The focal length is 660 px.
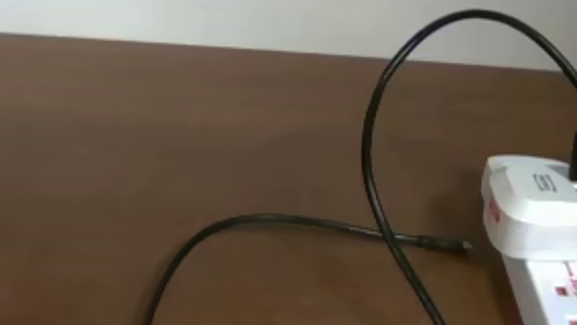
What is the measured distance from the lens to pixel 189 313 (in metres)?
0.336

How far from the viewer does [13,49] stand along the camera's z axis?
58.7cm

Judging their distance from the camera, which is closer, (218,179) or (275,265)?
(275,265)

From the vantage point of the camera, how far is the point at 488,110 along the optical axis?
547 mm

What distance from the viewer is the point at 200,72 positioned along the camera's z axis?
0.575 metres

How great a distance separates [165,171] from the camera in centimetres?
44.2

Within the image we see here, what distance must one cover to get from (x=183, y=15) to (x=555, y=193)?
38.3 centimetres

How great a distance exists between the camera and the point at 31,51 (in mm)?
585

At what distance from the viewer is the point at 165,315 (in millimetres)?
333

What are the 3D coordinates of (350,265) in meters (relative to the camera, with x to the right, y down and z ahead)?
(0.034, 0.057, 0.377)

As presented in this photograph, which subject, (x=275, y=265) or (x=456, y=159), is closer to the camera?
(x=275, y=265)

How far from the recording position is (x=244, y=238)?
15.29 inches

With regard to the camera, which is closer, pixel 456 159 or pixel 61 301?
pixel 61 301

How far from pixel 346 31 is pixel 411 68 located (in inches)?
2.69

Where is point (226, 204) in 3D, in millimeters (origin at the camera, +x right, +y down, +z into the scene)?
(-39, 26, 416)

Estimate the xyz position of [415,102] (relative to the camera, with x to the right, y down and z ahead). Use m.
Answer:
(0.104, -0.050, 0.552)

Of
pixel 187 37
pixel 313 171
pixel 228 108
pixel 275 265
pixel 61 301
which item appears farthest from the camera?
pixel 187 37

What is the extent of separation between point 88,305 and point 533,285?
0.729 feet

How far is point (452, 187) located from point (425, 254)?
0.077m

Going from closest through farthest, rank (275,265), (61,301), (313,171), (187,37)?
(61,301), (275,265), (313,171), (187,37)

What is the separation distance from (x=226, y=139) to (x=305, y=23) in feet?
0.595

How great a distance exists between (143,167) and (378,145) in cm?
17.2

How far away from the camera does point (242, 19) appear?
0.608 metres
